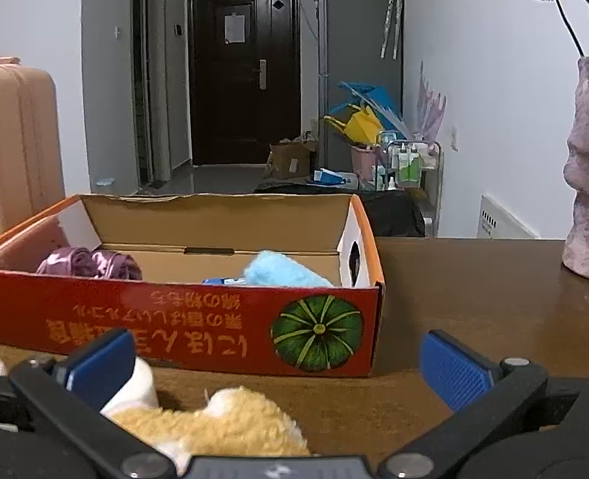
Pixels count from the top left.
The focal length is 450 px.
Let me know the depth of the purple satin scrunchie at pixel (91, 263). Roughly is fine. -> 34 cm
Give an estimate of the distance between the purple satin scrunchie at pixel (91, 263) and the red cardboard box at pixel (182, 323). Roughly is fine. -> 11 cm
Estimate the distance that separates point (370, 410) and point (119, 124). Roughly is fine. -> 325 cm
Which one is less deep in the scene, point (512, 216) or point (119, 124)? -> point (512, 216)
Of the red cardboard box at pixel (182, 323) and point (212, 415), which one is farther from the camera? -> the red cardboard box at pixel (182, 323)
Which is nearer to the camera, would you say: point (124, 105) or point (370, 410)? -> point (370, 410)
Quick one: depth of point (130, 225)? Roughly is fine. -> 51 cm
